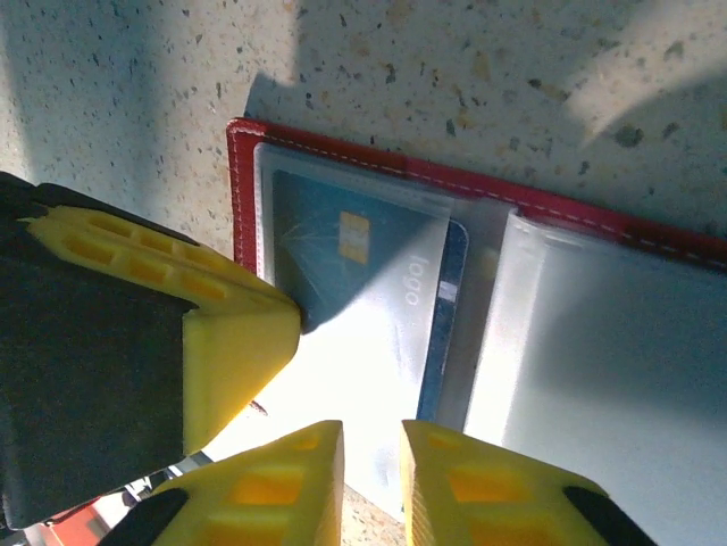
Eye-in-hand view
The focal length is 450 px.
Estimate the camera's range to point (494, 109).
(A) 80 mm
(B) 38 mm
(A) 80 mm
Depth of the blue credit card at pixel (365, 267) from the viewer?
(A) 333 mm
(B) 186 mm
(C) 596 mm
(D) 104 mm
(D) 104 mm
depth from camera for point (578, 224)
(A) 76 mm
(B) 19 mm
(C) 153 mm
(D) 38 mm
(A) 76 mm
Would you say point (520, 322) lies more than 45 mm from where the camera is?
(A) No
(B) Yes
(B) Yes
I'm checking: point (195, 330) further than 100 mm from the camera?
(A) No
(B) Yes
(A) No
